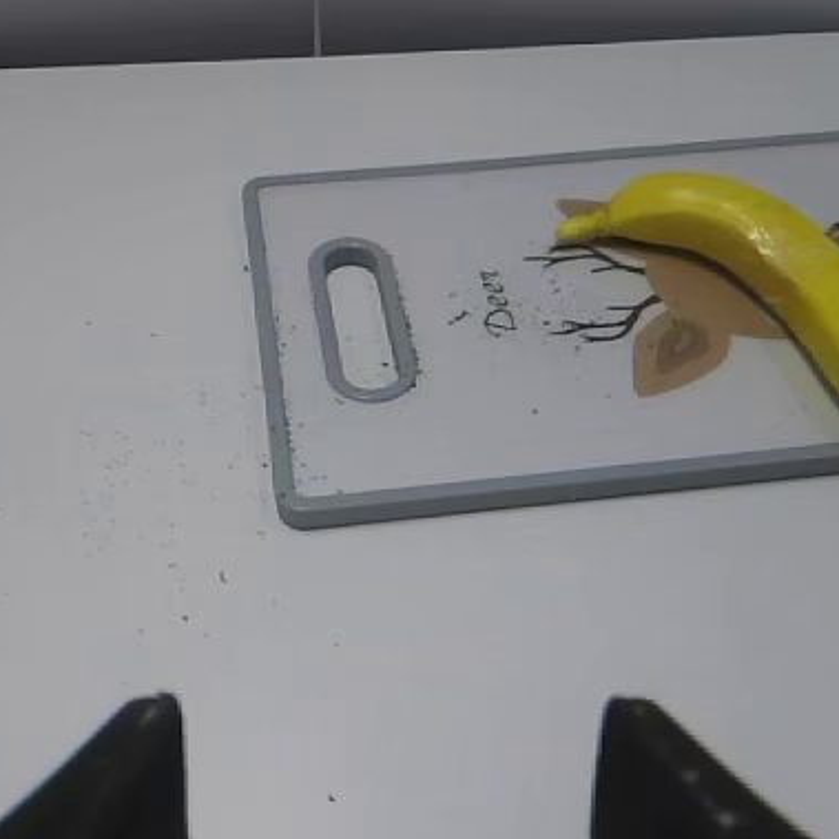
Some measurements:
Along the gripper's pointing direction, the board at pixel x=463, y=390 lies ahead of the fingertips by 351 millimeters.
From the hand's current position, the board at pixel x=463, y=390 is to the right.
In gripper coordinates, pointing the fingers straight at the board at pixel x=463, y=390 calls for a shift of 36 millimeters right and 51 millimeters down.
